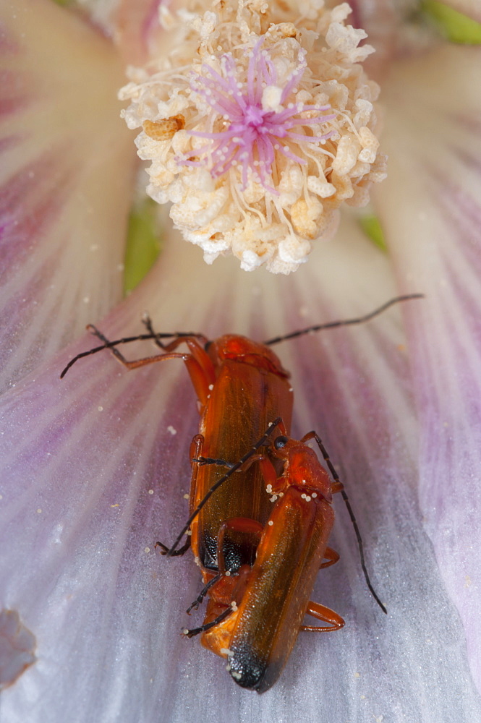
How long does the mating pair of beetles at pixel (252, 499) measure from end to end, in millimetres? Around 12 millimetres
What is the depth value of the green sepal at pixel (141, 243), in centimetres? Around 5 centimetres
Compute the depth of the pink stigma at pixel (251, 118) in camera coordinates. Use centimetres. Around 5 centimetres
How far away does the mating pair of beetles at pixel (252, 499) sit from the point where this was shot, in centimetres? Around 5 centimetres
